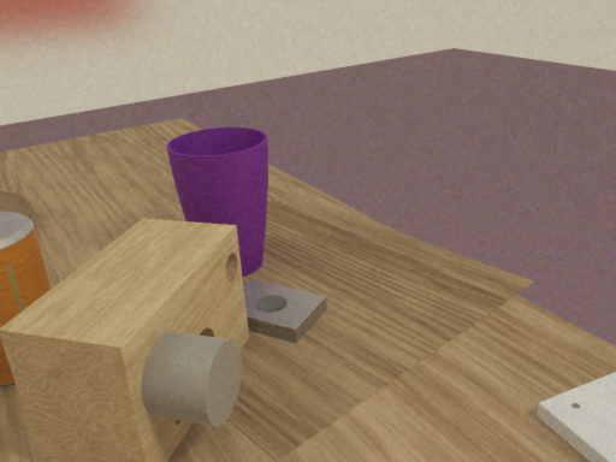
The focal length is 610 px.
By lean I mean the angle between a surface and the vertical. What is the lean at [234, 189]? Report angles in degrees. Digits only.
5

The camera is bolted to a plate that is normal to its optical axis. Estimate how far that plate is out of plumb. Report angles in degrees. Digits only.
25

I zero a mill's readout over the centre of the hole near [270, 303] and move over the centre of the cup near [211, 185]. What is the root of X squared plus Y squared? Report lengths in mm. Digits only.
107

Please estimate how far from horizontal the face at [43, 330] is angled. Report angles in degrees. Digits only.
2

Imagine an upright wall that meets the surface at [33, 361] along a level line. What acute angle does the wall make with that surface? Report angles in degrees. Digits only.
0

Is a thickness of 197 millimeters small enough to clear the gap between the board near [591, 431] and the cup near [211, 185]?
yes

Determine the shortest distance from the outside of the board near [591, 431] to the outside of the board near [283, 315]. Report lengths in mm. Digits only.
177

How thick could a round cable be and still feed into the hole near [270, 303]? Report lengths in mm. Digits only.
27

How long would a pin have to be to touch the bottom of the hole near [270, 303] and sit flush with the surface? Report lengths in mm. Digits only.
12

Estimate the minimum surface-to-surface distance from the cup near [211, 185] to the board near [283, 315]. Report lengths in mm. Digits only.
27

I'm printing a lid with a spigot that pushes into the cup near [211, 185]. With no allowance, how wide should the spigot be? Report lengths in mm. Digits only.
84

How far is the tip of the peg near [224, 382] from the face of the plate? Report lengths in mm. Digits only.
38

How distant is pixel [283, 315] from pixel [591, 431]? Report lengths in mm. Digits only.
229

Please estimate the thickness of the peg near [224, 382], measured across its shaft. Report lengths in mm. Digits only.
48

